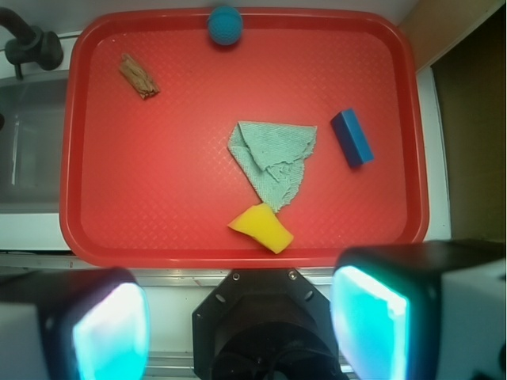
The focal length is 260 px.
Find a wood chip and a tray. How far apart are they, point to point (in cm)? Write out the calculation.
Wood chip: pixel (139, 76), depth ≈ 29.1 cm
Tray: pixel (158, 175), depth ≈ 29.0 cm
Offset in the image plane ≈ 11.6 cm
Depth offset = 29.1 - 29.0 = 0.1 cm
Total distance = √(offset in the image plane² + depth offset²) = √(11.6² + 0.1²) = 11.6 cm
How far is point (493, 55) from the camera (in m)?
0.216
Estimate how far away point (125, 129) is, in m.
0.295
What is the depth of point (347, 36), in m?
0.310
